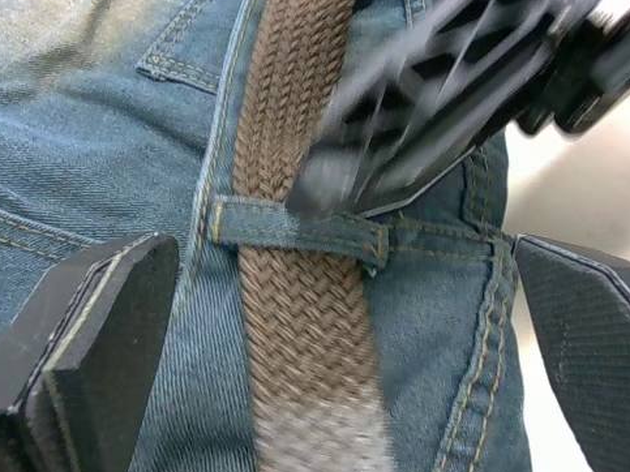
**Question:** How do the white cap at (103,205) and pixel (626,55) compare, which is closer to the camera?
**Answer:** white cap not found

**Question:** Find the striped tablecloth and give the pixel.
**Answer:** not visible

